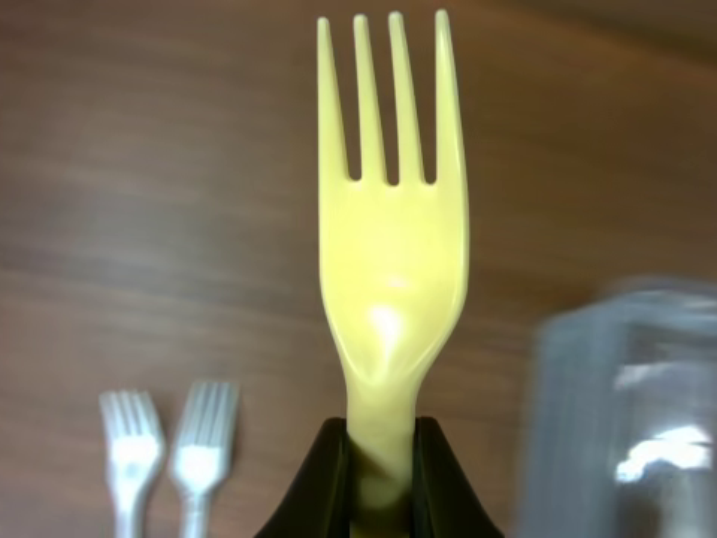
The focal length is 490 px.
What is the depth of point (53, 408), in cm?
27.9
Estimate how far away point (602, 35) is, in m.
0.338
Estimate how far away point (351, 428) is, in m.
0.089
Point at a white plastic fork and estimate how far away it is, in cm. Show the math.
Position in the image: (132, 423)
Edge pixels: (107, 466), (160, 461)
Size in the image = sqrt((160 - 107)**2 + (466 - 461)**2) = 53 px
True size ~ 3.1 cm
Depth = focal length * true size / size in the image = 490 * 3.1 / 53 = 28.7 cm
